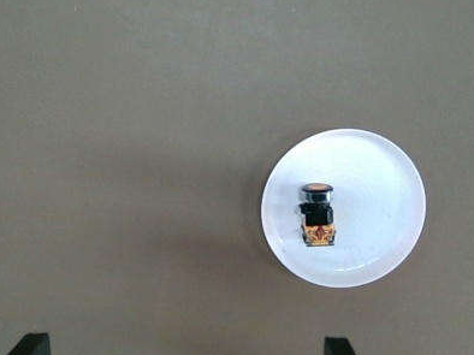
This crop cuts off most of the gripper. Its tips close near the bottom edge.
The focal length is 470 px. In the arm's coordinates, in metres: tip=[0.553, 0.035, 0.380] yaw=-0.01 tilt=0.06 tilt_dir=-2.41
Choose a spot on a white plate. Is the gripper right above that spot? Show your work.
White plate: at (378, 197)
Going straight down, the gripper lands at: (223, 179)
Error right in the image ≈ 0.176 m
Error up in the image ≈ -0.021 m
Image right, in the arm's axes = (cos(yaw), sin(yaw)) = (cos(-0.01), sin(-0.01)) = (1.000, -0.010)
Image up, in the arm's axes = (-sin(yaw), cos(yaw)) = (0.010, 1.000)
Move = error right * image right + error up * image up = 0.176 * (1.000, -0.010) + (-0.021) * (0.010, 1.000) = (0.176, -0.023) m
Target = tip + move = (0.553, 0.035) + (0.176, -0.023) = (0.729, 0.012) m
Length of the move = sqrt(0.176^2 + (-0.023)^2) = 0.177 m
Lined up (within 0.02 m)? 0.177 >= 0.02, so no
